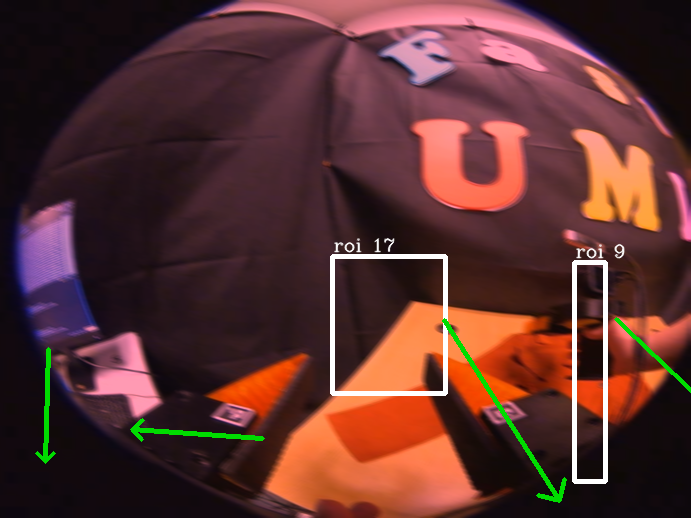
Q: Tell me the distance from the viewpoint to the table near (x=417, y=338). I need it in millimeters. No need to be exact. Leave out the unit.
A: 534
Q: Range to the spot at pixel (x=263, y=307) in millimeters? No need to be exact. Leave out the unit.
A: 639
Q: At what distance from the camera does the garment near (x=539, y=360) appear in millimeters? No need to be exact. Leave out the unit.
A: 317
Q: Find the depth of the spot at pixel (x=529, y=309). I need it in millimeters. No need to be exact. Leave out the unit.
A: 513
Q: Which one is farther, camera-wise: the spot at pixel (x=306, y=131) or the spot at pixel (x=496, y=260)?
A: spot at pixel (x=306, y=131)
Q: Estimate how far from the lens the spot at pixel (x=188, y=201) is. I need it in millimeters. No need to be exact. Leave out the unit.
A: 499
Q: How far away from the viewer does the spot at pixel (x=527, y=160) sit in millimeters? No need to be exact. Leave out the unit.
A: 394
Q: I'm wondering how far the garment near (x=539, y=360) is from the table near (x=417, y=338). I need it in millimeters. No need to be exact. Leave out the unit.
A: 319
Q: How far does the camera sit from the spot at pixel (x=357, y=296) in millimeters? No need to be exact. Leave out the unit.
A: 763
